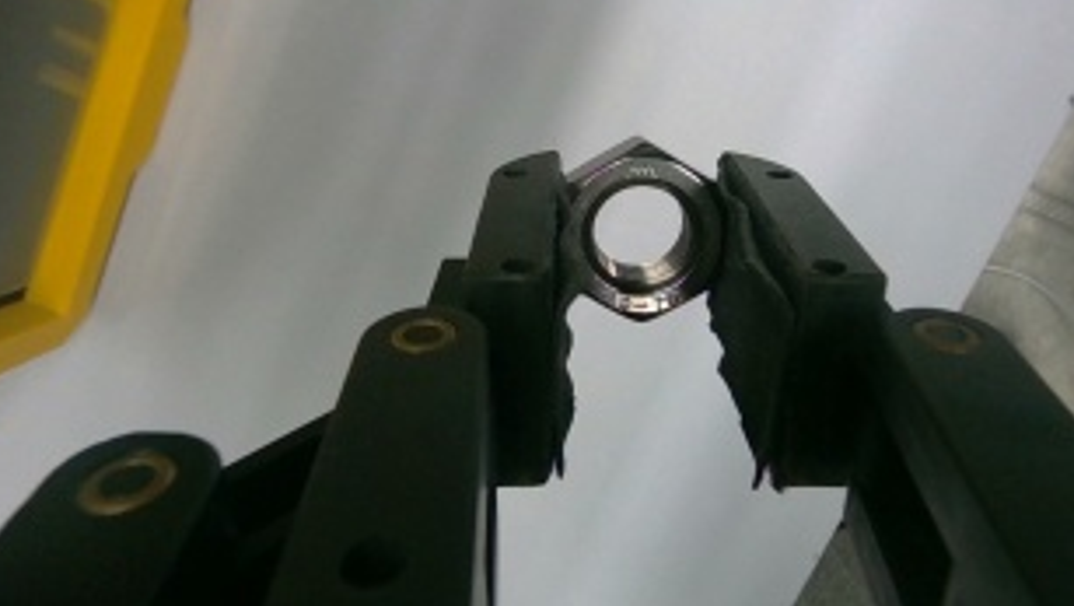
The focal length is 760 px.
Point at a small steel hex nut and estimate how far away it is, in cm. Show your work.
Location: (641, 292)
Edges: (570, 196), (714, 268)
Span in pixels = √((714 - 570)² + (268 - 196)²) = 161 px
True span ≈ 2.1 cm
Depth = focal length × true span / span in pixels = 760 × 2.1 / 161 = 9.9 cm
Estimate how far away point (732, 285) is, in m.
0.098
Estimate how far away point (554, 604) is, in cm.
31.9
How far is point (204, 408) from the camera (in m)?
0.307
